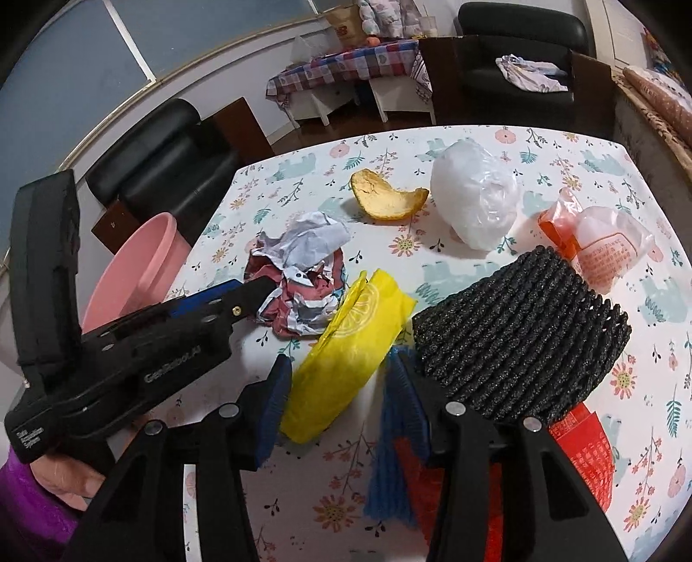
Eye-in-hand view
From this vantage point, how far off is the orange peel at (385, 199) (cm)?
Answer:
19.9 centimetres
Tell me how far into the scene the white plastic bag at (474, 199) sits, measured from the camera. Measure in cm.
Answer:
12.4 centimetres
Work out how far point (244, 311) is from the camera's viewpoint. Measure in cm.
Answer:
14.2 centimetres
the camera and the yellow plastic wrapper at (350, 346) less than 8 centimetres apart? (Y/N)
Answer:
N
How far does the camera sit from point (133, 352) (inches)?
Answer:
2.7 inches
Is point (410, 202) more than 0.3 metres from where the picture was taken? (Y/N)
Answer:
N
